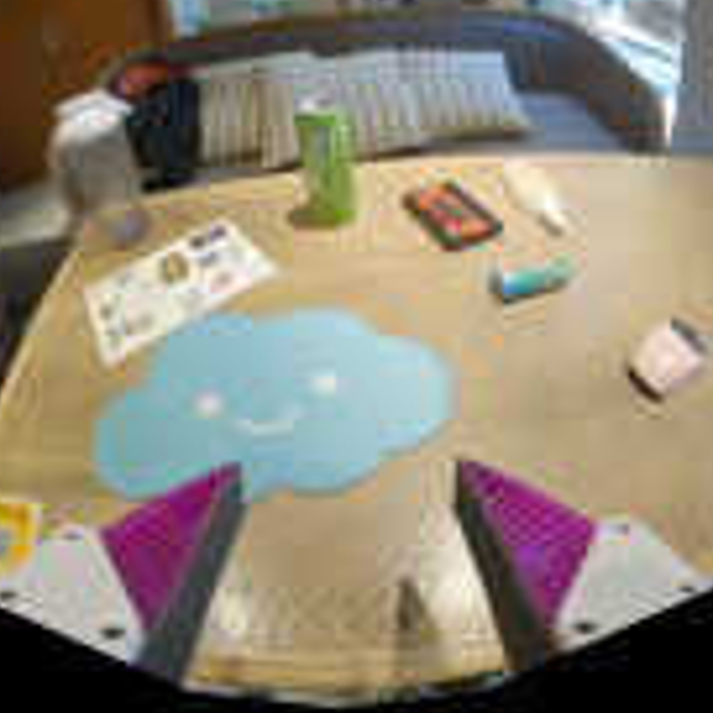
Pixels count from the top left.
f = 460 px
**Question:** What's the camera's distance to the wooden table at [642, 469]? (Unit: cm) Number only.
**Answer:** 31.1

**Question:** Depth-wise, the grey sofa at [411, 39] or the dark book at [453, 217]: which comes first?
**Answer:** dark book

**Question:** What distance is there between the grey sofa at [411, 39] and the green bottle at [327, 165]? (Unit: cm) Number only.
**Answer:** 114.6

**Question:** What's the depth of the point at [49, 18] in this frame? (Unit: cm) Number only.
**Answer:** 183.2

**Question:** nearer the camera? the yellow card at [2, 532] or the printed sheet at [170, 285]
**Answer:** yellow card

